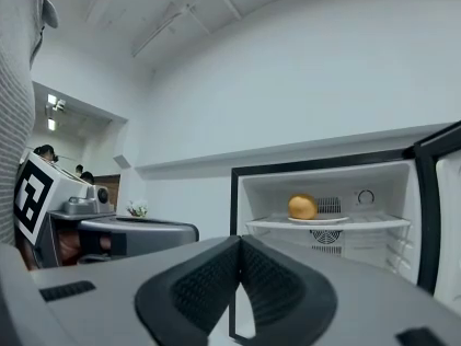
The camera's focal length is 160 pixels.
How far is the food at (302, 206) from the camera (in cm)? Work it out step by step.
True span ≈ 6.4 cm
Edges: (288, 206), (317, 206)
Span in the image = 317 - 288 = 29 px
Distance from the camera = focal length * true span / span in the image = 160 * 6.4 / 29 = 35.3 cm
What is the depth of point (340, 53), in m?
0.933
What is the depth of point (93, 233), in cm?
9.9
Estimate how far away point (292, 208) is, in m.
0.354
